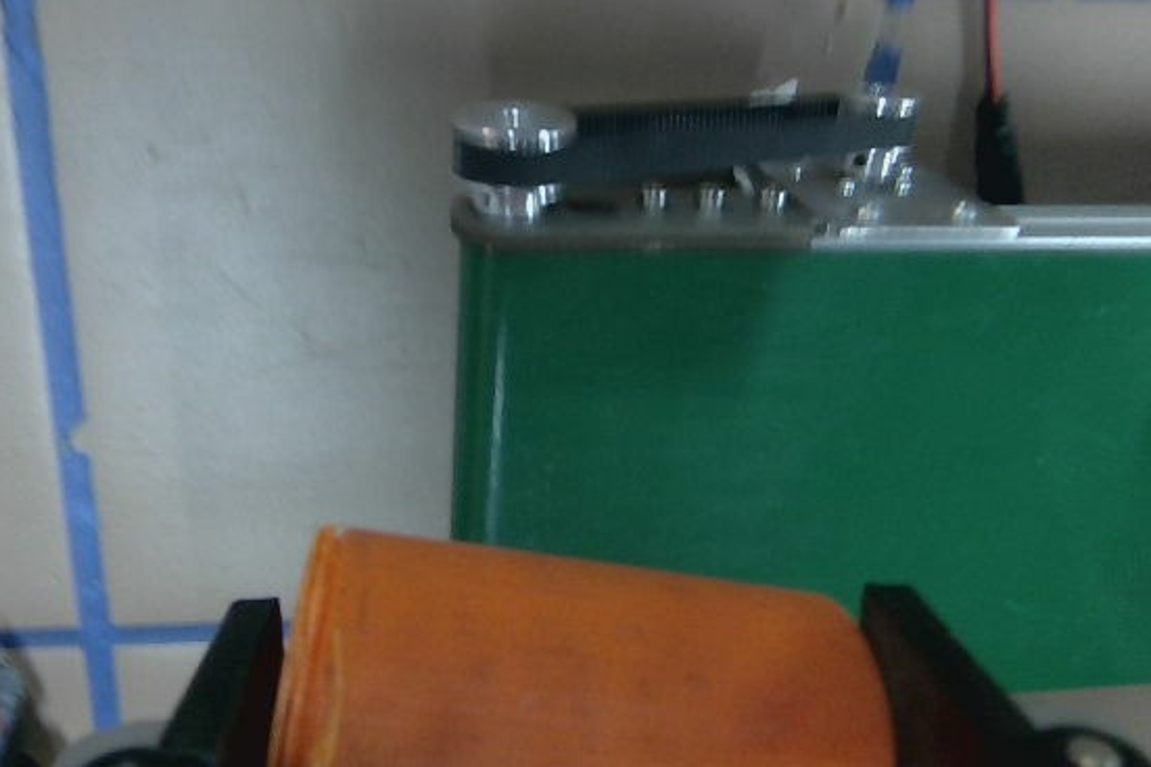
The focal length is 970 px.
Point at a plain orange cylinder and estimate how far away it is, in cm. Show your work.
Pixel: (437, 653)
Edges: (289, 647), (865, 647)
Size in pixels = 865 - 289 = 576 px
True size ~ 8.1 cm
Depth = focal length * true size / size in pixels = 970 * 8.1 / 576 = 13.6 cm
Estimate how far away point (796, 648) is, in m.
0.136
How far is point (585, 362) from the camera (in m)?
0.229
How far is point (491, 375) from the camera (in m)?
0.229
